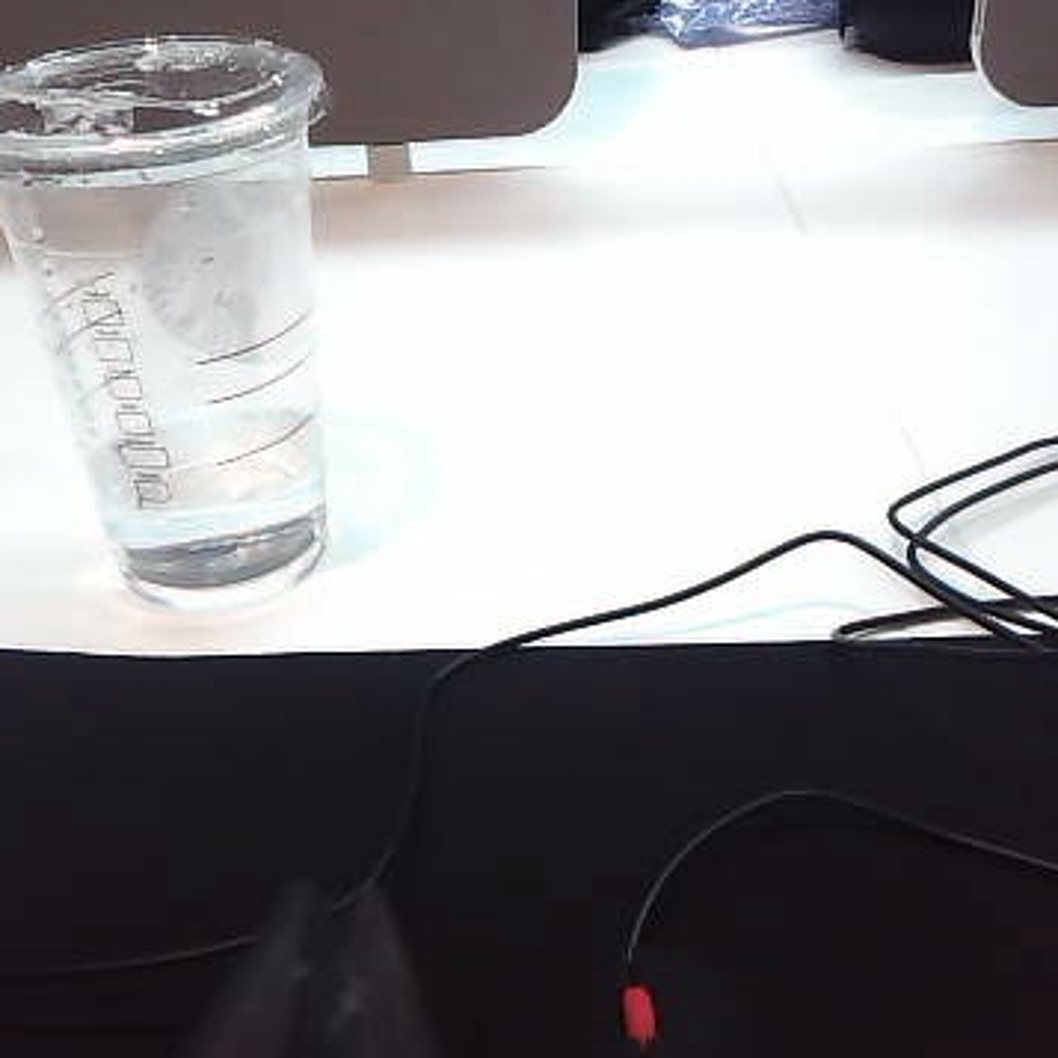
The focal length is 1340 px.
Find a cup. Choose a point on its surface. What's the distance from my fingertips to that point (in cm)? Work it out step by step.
Where the fingertips would meet: pixel (341, 947), depth ≈ 9.6 cm
Cup: pixel (143, 161), depth ≈ 31.9 cm
Forward = object depth − fingertip depth = 31.9 − 9.6 = 22.3 cm
Right of the fingertips ≈ -6.8 cm
Down from the fingertips ≈ -9.9 cm
Straight-line distance = √(forward² + right² + down²) = √(22.3² + (-6.8)² + (-9.9)²) = 25.3 cm
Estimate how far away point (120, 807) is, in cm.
31.8
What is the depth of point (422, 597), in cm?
39.9
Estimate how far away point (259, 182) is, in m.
0.339
